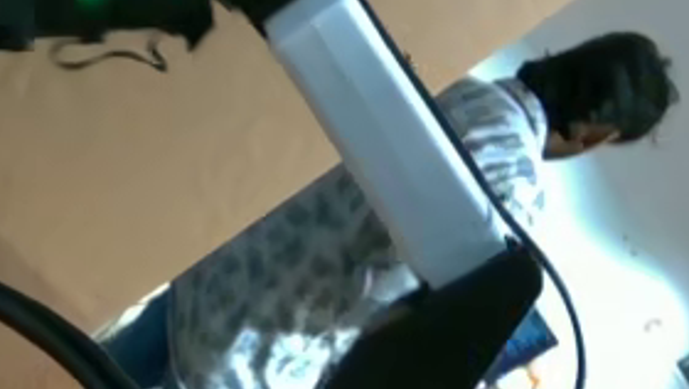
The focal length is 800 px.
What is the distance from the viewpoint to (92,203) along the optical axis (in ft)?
3.043

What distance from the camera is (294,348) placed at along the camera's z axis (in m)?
1.387

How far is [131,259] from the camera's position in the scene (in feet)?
3.210

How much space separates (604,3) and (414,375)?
3638 millimetres

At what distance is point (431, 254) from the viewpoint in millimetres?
476

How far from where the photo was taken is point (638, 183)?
4.283 m

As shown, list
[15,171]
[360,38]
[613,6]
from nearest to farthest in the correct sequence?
[360,38] < [15,171] < [613,6]

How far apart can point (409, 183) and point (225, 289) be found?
942mm

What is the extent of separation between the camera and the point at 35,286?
92.5 centimetres

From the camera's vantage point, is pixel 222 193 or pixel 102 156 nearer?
pixel 102 156

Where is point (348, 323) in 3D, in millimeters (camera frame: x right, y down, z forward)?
(0, 213, 1345)

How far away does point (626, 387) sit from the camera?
4.907 m

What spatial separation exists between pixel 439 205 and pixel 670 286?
4.491 meters

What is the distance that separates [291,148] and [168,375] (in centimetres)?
67.1

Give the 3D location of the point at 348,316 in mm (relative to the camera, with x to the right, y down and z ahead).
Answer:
(0, 200, 1339)

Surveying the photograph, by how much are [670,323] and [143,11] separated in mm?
4722

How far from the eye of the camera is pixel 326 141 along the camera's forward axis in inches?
38.04

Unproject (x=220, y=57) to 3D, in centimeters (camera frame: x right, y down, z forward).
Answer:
(-13.9, -15.1, 87.5)

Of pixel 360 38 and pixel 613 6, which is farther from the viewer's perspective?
pixel 613 6

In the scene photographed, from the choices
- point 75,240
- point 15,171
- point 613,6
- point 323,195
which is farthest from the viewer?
point 613,6

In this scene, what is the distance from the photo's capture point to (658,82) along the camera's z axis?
1412 millimetres

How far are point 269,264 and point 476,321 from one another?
93.9cm
